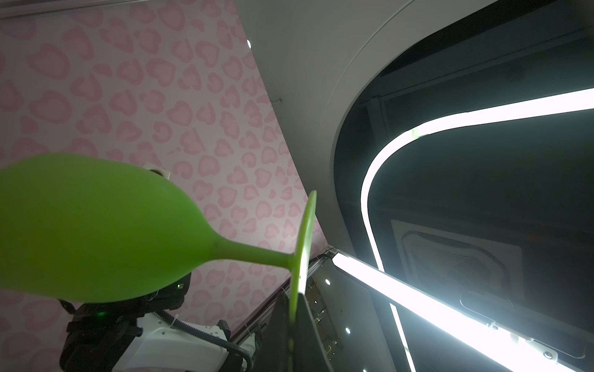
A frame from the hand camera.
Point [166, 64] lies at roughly 612 mm from the camera.
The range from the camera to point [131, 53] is 568 mm.
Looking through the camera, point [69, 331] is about 260 mm away.
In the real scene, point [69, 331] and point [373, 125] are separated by 2486 mm, point to point.
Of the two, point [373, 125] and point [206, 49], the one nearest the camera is point [206, 49].
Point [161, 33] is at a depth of 599 mm.
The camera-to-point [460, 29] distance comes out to 1410 mm.
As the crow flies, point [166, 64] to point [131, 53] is 83 mm.
